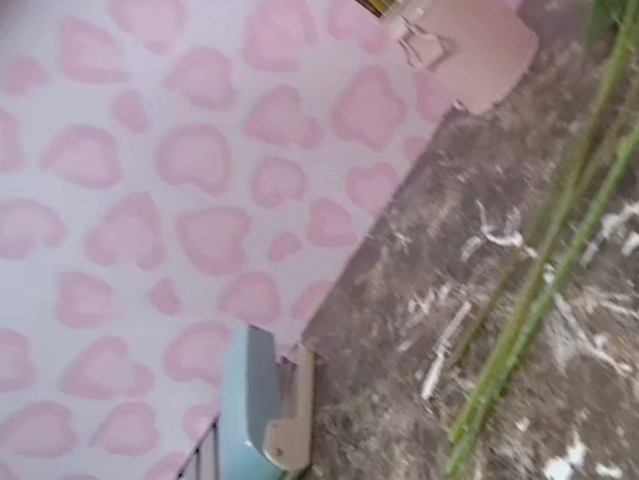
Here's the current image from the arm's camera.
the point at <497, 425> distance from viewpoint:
26.7cm
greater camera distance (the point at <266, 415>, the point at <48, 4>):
the point at <48, 4>
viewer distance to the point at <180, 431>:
70.7cm
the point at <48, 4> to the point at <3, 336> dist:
28.9cm
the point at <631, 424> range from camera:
19.4cm
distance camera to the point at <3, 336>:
66.8cm
